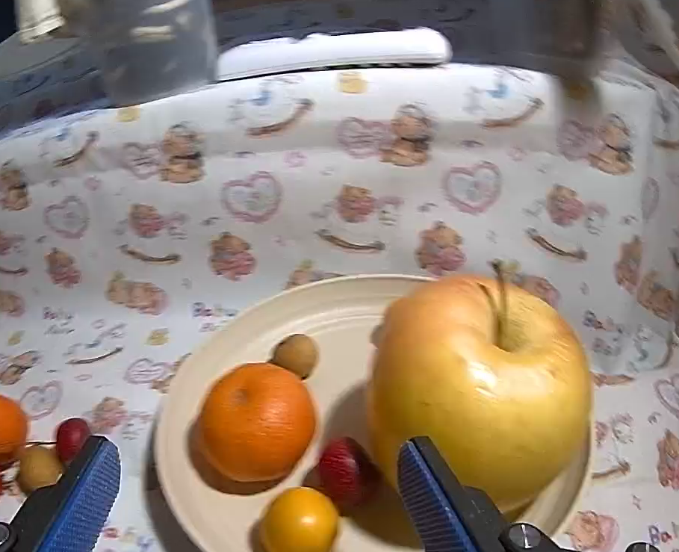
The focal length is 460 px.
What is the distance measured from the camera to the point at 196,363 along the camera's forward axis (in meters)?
0.223

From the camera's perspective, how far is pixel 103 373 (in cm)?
25.5

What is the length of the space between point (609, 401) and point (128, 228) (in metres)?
0.312

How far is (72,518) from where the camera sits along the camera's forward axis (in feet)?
0.229

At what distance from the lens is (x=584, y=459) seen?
0.515 feet

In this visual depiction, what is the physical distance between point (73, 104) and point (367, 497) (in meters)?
0.368

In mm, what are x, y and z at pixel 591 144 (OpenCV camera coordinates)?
(156, -82, 243)

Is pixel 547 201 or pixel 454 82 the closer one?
pixel 454 82

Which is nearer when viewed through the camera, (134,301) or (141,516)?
(141,516)

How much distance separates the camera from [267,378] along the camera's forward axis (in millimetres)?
181

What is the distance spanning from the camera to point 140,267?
29.4 cm

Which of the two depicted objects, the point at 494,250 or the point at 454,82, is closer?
the point at 454,82

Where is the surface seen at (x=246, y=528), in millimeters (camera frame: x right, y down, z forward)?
(-35, 101, 161)

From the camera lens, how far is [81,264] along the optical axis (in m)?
0.293

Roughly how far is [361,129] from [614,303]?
187 mm

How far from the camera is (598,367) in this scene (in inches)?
9.99

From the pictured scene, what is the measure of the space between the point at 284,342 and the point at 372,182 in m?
0.106
